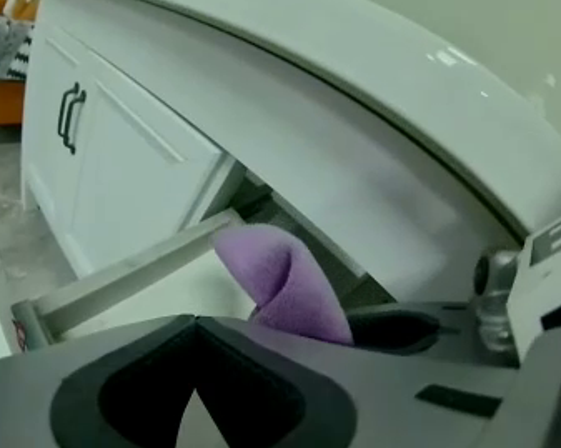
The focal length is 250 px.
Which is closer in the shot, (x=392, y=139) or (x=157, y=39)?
(x=392, y=139)

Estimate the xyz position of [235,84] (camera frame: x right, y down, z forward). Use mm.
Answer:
(-32, -116, 189)

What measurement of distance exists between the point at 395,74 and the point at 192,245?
212mm

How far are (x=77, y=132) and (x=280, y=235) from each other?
1.288 ft

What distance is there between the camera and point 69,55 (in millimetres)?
260

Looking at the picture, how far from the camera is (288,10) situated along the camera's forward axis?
12.5 centimetres

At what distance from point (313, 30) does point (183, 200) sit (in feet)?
0.647

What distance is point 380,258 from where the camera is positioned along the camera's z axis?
19.2cm

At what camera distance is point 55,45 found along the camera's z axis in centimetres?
26.7

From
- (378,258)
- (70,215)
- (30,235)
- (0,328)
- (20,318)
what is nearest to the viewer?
(0,328)

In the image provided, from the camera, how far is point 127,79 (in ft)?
0.755

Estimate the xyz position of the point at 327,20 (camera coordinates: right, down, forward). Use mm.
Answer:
(34, -111, 121)

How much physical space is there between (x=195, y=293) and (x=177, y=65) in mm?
238

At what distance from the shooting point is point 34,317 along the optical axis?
3.86 inches

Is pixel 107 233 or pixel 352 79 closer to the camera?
pixel 352 79

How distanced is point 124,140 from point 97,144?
7.4 cm

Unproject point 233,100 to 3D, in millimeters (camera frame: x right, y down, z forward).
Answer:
(-35, -104, 195)

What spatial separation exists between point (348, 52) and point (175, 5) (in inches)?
5.95

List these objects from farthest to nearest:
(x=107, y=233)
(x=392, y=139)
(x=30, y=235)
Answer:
(x=30, y=235) → (x=107, y=233) → (x=392, y=139)

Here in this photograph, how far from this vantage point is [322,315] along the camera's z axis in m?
0.137

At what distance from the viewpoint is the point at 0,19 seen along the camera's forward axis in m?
0.304

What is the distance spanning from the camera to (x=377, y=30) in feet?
0.379

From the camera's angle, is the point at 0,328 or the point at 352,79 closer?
the point at 0,328
